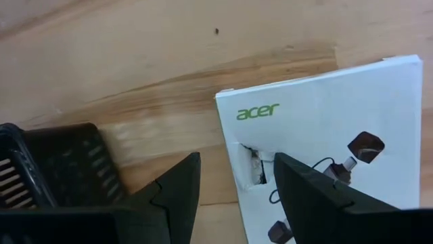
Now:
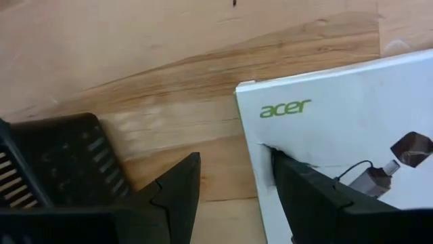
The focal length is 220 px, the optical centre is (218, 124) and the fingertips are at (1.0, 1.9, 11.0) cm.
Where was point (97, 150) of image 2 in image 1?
[96, 156]
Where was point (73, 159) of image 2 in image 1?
[72, 165]
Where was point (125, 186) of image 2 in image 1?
[119, 191]
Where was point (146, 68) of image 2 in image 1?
[143, 84]
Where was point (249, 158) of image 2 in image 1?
[228, 159]
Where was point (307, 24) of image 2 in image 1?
[276, 50]
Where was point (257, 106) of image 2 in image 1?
[234, 109]
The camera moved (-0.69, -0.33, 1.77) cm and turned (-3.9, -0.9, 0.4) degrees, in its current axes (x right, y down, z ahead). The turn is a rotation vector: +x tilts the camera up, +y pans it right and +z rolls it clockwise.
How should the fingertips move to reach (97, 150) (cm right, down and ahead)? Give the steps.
Match in image 1: (96, 156)
Lens distortion: small
Corrected for the turn = (96, 156) rotated by (3.9, 0.9, -0.4) degrees = (102, 141)
Parallax in y = 141 - 150 = -9 px, too small to triangulate
Depth by eye ~ 12.8 cm
Right of the camera = (x - centre x) * depth / focal length = (97 - 218) * 12.8 / 220 = -7.0 cm
Down from the camera = (y - centre y) * depth / focal length = (150 - 124) * 12.8 / 220 = 1.5 cm
Offset = (right, down, depth) - fingertips = (-7.0, 1.5, 12.8) - (1.0, 1.9, 11.0) = (-8.0, -0.4, 1.8) cm
Would closing now pinch that exact spot? no
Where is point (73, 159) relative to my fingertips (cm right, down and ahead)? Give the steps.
Match in image 1: (72, 165)
Lens distortion: small
Corrected for the turn = (72, 165) rotated by (3.9, 0.9, -0.4) degrees = (79, 150)
Parallax in y = 150 - 159 = -9 px, too small to triangulate
Depth by eye ~ 10.9 cm
Right of the camera = (x - centre x) * depth / focal length = (73 - 218) * 10.9 / 220 = -7.2 cm
Down from the camera = (y - centre y) * depth / focal length = (159 - 124) * 10.9 / 220 = 1.7 cm
Offset = (right, down, depth) - fingertips = (-7.2, 1.7, 10.9) - (1.0, 1.9, 11.0) = (-8.2, -0.2, -0.1) cm
Would closing now pinch that exact spot? no
